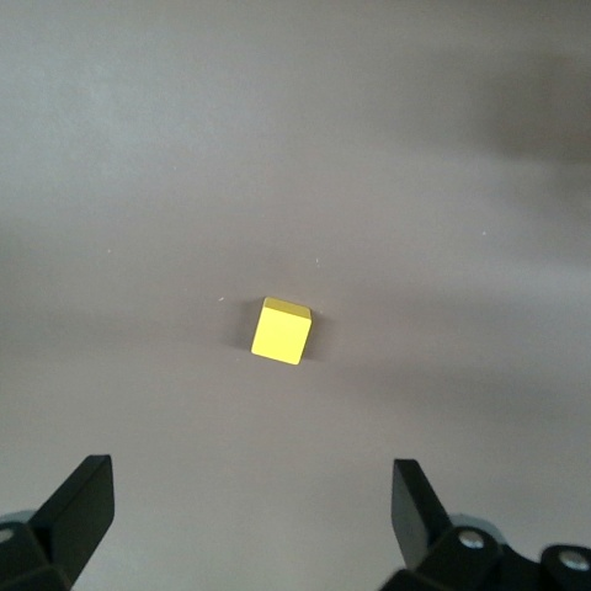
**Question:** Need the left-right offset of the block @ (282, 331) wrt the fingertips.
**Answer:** right 0.8 centimetres

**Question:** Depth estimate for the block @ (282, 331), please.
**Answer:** about 47.4 centimetres

